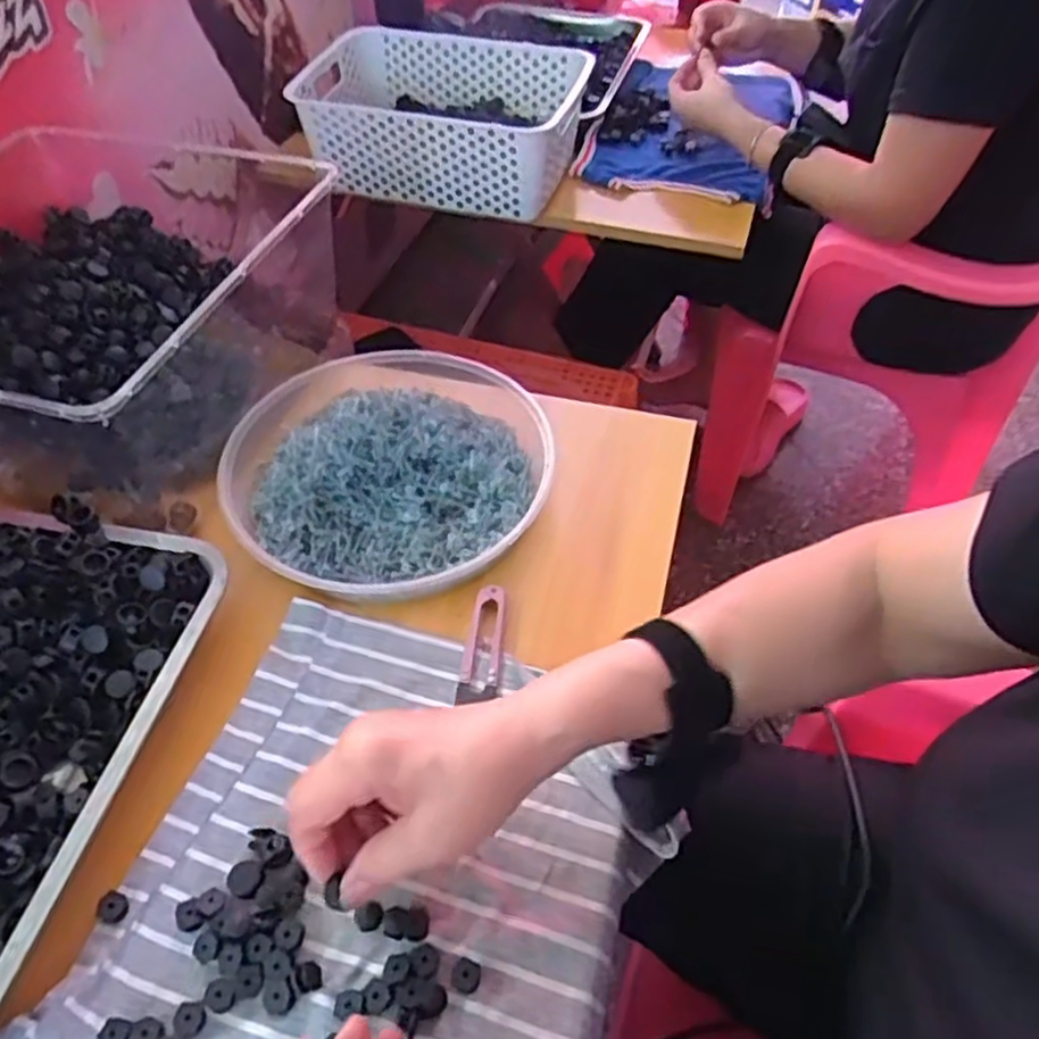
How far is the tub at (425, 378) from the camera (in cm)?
56.9
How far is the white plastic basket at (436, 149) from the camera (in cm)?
95.0
